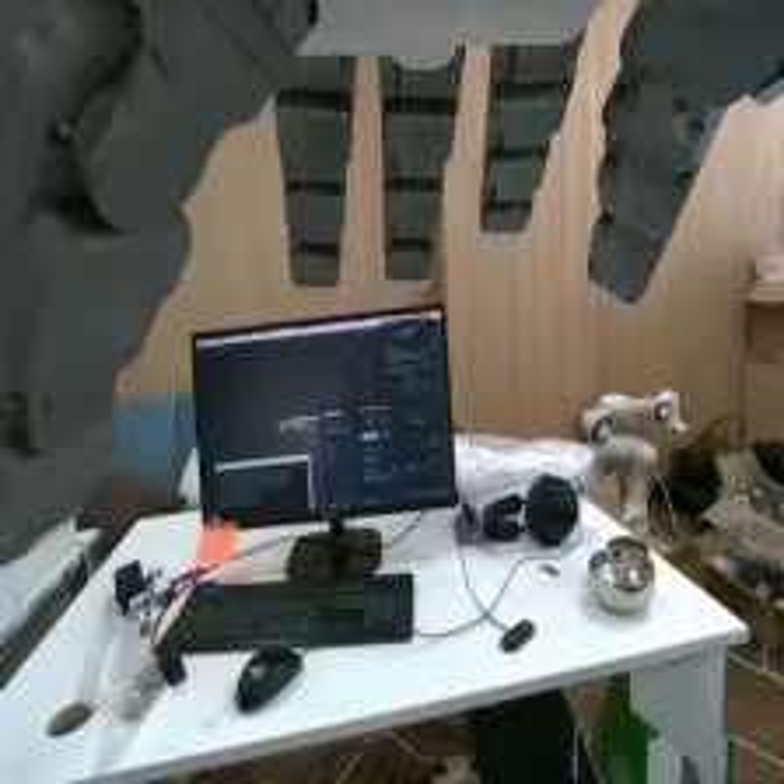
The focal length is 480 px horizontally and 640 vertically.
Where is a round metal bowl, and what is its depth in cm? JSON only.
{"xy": [621, 575], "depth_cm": 83.1}
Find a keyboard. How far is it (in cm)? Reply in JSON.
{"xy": [306, 614], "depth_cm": 86.8}
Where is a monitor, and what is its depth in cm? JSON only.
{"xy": [323, 421], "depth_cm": 101.9}
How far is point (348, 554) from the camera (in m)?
1.038
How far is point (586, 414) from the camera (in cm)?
266.3
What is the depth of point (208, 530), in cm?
100.8
